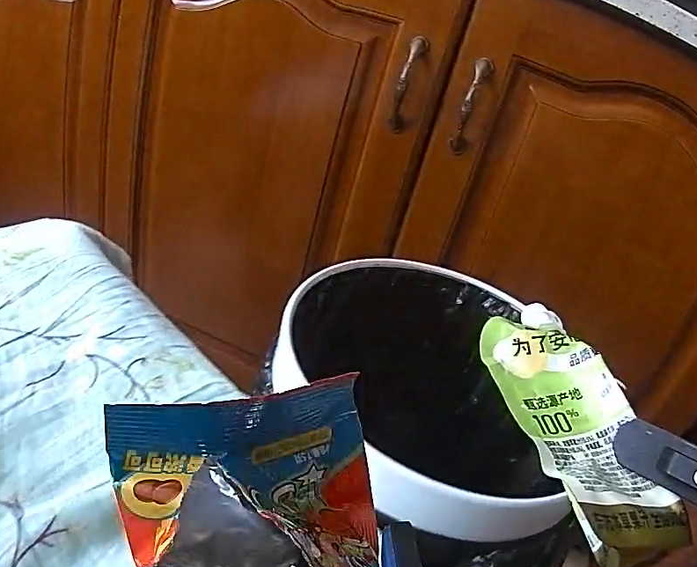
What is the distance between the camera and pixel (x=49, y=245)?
around 33.8 cm
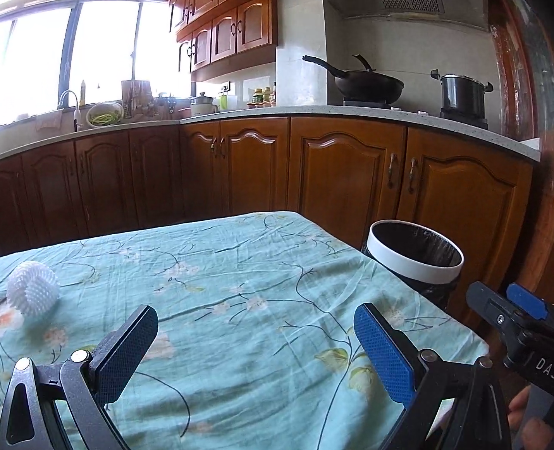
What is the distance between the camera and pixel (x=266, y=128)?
around 96.3 cm
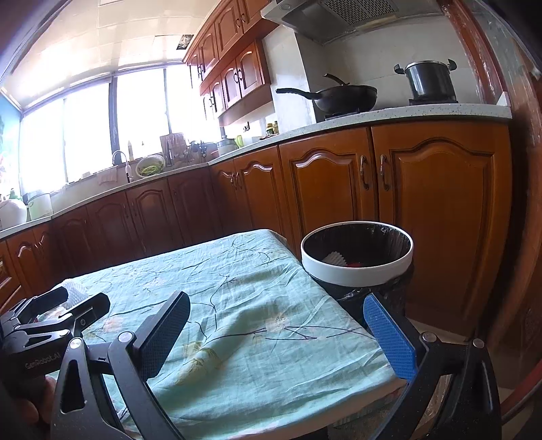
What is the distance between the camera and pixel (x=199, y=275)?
around 38.5 cm
